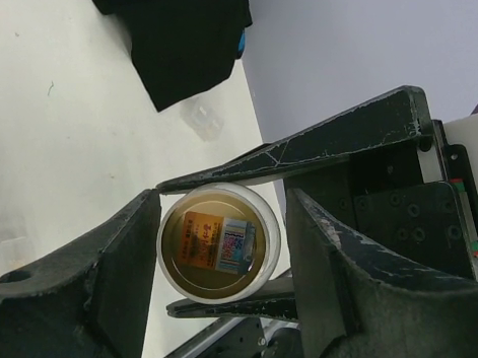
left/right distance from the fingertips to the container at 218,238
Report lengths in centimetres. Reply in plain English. 0.1 centimetres left to line up with the container at 218,238.
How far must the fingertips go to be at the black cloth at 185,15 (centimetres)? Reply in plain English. 38.9 centimetres away.
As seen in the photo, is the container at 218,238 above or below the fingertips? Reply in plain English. In the photo, the container at 218,238 is below the fingertips.
